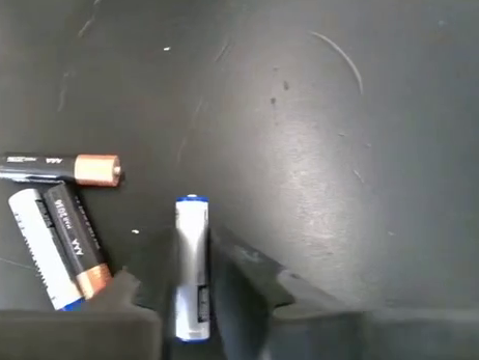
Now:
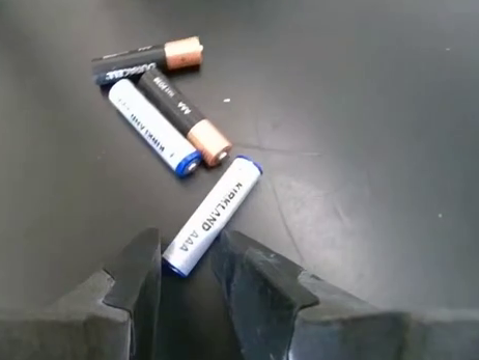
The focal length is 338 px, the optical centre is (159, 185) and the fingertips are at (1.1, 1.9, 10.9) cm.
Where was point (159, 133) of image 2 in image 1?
[46, 271]
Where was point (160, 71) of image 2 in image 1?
[67, 188]
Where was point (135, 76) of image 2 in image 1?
[42, 185]
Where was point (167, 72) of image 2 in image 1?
[77, 186]
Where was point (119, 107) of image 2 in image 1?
[16, 220]
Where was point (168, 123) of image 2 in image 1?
[59, 257]
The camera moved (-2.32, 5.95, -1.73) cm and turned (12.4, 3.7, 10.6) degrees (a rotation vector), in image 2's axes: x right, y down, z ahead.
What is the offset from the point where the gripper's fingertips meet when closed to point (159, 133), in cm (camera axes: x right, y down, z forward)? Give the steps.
In image 1: (46, 271)
Lens distortion: small
Corrected for the turn = (46, 271) rotated by (-12.4, -3.7, -10.6) degrees = (37, 382)
Disparity in y = 382 - 133 = 249 px
Pixels from centre = 382 - 185 = 197 px
Depth = (focal length · move down - pixels from centre · move ahead) / disparity = (338 · 5.95 - 197 · (-1.73)) / 249 = (2011.1 - (-340.81)) / 249 = 2351.91 / 249 = 9.4 cm
Right of the camera = (x - centre x) · depth / focal length = (159 - 159) · 9.4 / 338 = 0.0 cm
Down from the camera = (y - centre y) · depth / focal length = (133 - 185) · 9.4 / 338 = -1.4 cm
Offset = (right, down, depth) - fingertips = (0.0, -1.4, 9.4) - (1.1, 1.9, 10.9) = (-1.1, -3.3, -1.5) cm
Would the fingertips close on that exact spot? no
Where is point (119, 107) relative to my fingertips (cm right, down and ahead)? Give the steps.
In image 1: (16, 220)
Lens distortion: small
Corrected for the turn = (16, 220) rotated by (-12.4, -3.7, -10.6) degrees = (-3, 330)
Disparity in y = 330 - 107 = 223 px
Pixels from centre = 330 - 185 = 145 px
Depth = (focal length · move down - pixels from centre · move ahead) / disparity = (338 · 5.95 - 145 · (-1.73)) / 223 = (2011.1 - (-250.85)) / 223 = 2261.95 / 223 = 10.1 cm
Right of the camera = (x - centre x) · depth / focal length = (119 - 159) · 10.1 / 338 = -1.2 cm
Down from the camera = (y - centre y) · depth / focal length = (107 - 185) · 10.1 / 338 = -2.3 cm
Offset = (right, down, depth) - fingertips = (-1.2, -2.3, 10.1) - (1.1, 1.9, 10.9) = (-2.3, -4.2, -0.8) cm
Would the fingertips close on that exact spot? no
